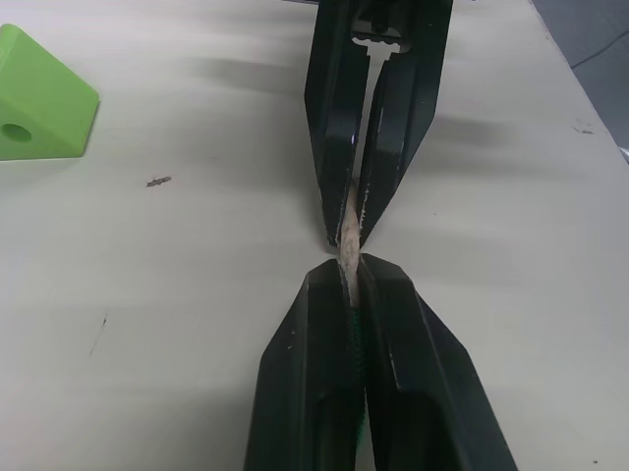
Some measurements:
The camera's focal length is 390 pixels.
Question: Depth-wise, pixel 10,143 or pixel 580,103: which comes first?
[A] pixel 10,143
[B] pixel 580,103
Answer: [A] pixel 10,143

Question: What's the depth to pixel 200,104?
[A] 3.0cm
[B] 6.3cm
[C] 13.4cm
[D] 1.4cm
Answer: [C] 13.4cm

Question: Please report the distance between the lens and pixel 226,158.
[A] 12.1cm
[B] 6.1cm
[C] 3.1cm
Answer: [A] 12.1cm

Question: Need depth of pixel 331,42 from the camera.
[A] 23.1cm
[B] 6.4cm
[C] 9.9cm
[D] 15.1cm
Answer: [C] 9.9cm

